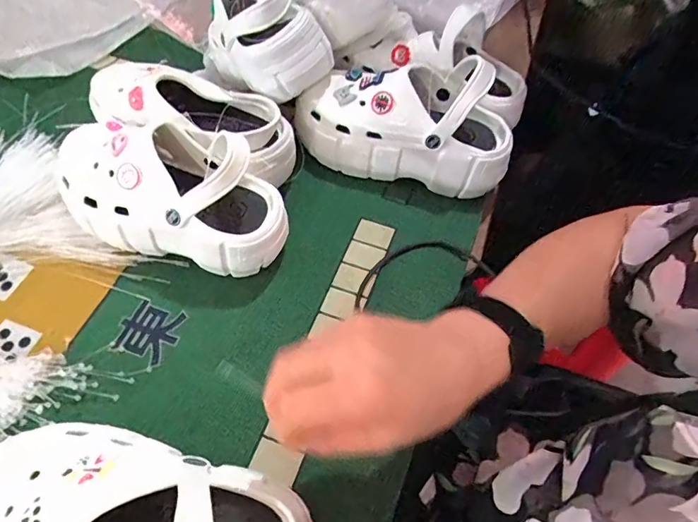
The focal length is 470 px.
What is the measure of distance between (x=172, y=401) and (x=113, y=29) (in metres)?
0.544

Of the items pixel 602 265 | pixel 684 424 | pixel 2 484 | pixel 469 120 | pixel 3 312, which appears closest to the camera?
pixel 684 424

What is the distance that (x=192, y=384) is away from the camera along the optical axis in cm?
41.2

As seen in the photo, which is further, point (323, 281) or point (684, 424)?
point (323, 281)

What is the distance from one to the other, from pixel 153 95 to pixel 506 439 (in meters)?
0.483

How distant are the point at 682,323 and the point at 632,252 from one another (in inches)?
2.21

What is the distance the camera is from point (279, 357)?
0.867 ft

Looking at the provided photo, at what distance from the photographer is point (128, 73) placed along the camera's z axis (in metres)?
0.518

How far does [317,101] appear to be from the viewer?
20.41 inches

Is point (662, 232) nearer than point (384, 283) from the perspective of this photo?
Yes

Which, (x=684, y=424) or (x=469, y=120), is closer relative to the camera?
(x=684, y=424)

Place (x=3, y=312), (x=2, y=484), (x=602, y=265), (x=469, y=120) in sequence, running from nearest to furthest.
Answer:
(x=2, y=484), (x=602, y=265), (x=3, y=312), (x=469, y=120)

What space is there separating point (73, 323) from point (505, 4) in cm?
78.2

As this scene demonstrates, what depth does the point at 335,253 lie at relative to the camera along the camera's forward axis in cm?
49.4

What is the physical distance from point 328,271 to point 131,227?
0.637 ft

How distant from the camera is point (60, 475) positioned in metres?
0.304

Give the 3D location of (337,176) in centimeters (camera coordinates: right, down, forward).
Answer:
(-1.4, -9.9, 55.3)

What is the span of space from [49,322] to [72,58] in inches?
15.53

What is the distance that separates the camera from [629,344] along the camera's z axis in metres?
0.361

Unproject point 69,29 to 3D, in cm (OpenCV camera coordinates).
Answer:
(-39.4, -32.7, 66.3)

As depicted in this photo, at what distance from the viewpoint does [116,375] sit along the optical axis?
1.375 feet

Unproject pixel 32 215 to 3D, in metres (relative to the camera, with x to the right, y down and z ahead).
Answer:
(-0.332, -0.048, 0.494)

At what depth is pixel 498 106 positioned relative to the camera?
1.762ft
